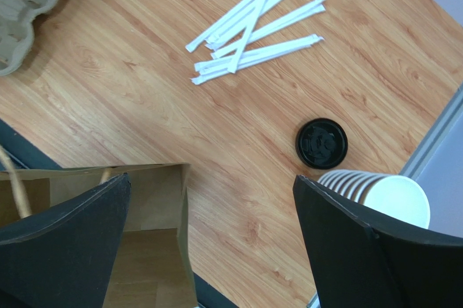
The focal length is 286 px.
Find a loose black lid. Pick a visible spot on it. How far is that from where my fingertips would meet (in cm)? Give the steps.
Where the fingertips would meet: pixel (211, 181), depth ≈ 14.9 cm
Loose black lid: pixel (321, 143), depth ≈ 50.6 cm
Ahead = object depth - fingertip depth = 50.6 - 14.9 = 35.7 cm
Right of the fingertips ≈ 19.3 cm
Down from the fingertips ≈ -2.6 cm
Straight-line distance = √(ahead² + right² + down²) = √(35.7² + 19.3² + (-2.6)²) = 40.7 cm
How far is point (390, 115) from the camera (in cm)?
54.3
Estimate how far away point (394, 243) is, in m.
0.07
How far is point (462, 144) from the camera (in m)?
0.56
